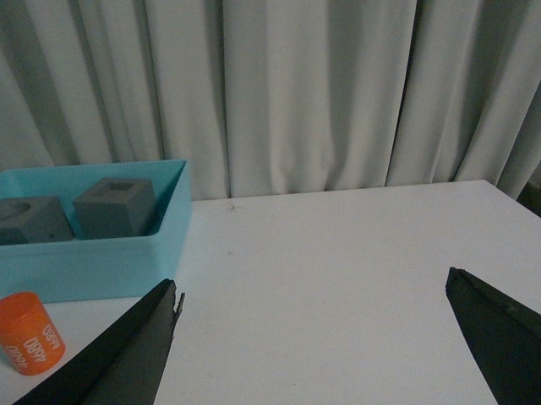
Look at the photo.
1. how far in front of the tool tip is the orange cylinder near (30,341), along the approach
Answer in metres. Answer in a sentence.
Along the gripper's pointing direction, the orange cylinder near (30,341) lies ahead of the fingertips by 0.151 m.
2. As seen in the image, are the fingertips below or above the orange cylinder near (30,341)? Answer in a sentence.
The fingertips appear above the orange cylinder near (30,341) in the image.
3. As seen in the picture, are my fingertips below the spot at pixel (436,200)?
Yes.
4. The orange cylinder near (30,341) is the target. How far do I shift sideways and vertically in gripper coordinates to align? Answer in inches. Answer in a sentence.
To line the gripper up with the orange cylinder near (30,341) in its own frame, it should move 10.1 in left and 8.8 in down.
